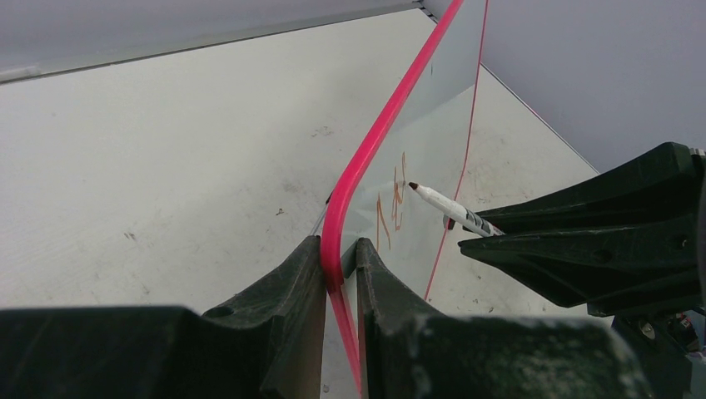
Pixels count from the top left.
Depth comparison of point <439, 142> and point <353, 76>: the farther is point <353, 76>.
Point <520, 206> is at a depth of 23.0 centimetres.
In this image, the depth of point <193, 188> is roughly 40.6 centimetres.
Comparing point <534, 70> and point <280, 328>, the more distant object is point <534, 70>.
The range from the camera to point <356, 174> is 13.1 centimetres.
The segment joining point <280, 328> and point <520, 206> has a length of 20.8 centimetres.
